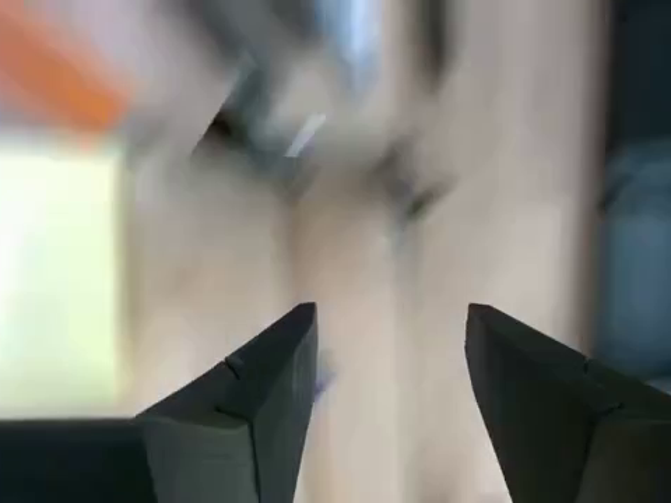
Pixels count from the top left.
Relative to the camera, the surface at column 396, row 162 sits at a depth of 0.154 m.
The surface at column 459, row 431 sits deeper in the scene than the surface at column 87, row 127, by 0.045 m.
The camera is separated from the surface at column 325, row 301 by 0.157 m.
